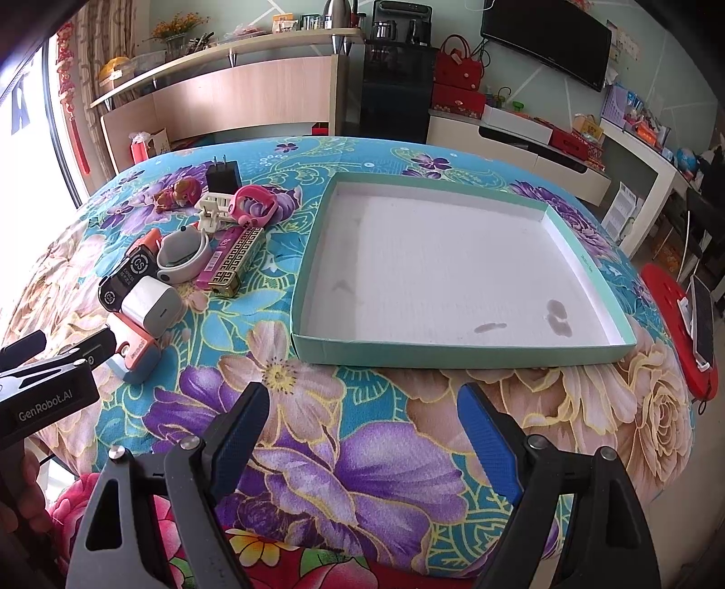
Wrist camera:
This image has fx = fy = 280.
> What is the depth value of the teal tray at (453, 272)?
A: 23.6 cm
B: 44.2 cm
A
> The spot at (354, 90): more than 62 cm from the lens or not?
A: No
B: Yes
B
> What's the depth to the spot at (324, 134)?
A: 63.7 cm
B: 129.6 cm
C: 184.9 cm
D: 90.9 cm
B
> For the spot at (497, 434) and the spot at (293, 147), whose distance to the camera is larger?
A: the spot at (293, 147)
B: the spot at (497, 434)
A
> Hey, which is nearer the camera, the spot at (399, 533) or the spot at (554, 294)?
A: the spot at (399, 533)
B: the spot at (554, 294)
A
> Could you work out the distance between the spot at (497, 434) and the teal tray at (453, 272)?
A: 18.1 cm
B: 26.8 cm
A
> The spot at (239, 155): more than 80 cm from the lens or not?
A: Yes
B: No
B
